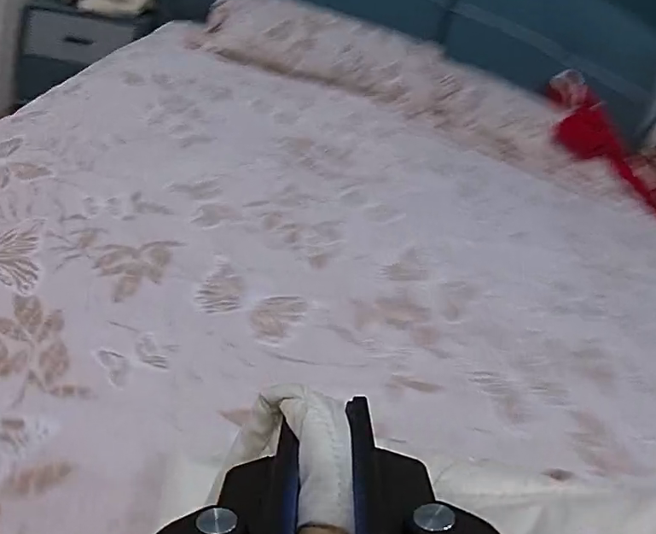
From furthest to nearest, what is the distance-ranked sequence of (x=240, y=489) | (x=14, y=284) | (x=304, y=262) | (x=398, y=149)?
(x=398, y=149)
(x=304, y=262)
(x=14, y=284)
(x=240, y=489)

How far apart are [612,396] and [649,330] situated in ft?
1.00

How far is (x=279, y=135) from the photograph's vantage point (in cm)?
95.6

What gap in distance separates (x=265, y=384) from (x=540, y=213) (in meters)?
0.88

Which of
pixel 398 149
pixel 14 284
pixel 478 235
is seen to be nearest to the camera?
pixel 14 284

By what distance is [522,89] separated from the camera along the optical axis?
1.67 metres

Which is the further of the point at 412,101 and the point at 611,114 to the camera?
the point at 611,114

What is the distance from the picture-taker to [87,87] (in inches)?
33.98

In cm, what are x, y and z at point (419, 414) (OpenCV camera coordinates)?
(8.8, 14.2, 48.8)

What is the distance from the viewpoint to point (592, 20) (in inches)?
63.41

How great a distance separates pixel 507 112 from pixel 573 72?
47.9 cm

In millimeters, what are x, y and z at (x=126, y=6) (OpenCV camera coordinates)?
(-646, -843, 1456)

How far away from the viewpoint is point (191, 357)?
0.45 metres

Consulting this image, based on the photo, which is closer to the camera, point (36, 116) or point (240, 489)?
point (240, 489)

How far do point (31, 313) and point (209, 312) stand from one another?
0.579 ft

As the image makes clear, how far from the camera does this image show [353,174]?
2.996 feet

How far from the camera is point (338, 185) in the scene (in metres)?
0.85

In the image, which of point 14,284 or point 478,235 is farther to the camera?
point 478,235

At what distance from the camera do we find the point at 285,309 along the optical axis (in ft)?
1.82

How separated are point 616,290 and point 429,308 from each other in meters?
0.52

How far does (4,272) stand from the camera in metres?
0.45

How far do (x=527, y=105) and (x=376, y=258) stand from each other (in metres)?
1.06

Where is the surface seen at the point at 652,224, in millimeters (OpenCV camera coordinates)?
(1023, -141, 1429)
